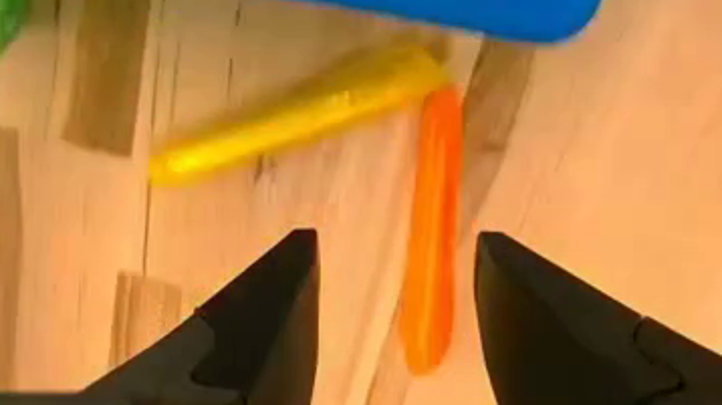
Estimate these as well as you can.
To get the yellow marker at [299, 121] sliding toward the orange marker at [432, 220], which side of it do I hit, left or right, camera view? left
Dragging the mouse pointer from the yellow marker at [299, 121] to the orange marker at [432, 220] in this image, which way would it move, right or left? right
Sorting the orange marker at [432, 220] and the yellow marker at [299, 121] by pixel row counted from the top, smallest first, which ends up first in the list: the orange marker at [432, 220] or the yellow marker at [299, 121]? the yellow marker
